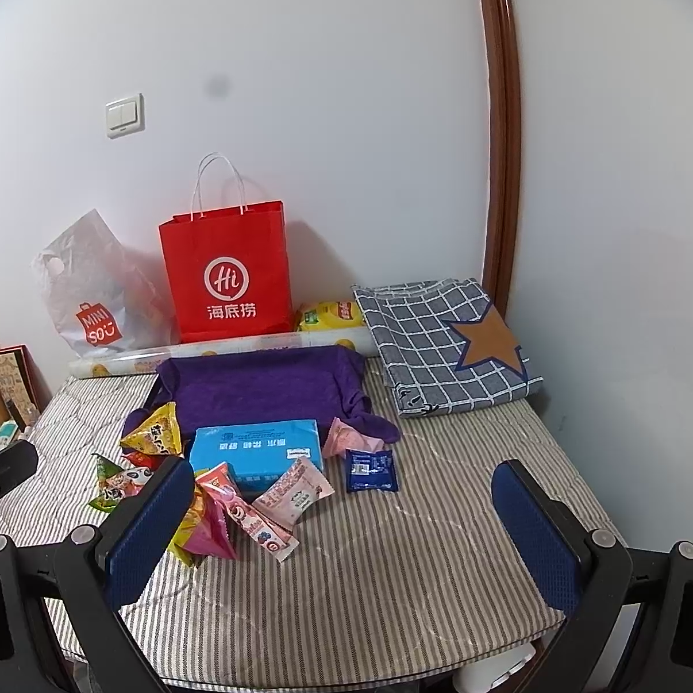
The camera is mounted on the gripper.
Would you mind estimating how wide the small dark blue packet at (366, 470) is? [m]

0.059 m

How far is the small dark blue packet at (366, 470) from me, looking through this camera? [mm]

402 mm

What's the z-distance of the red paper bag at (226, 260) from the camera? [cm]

58.3 cm

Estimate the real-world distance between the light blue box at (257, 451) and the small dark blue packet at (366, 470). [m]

0.128 m

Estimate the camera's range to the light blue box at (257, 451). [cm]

38.0 cm

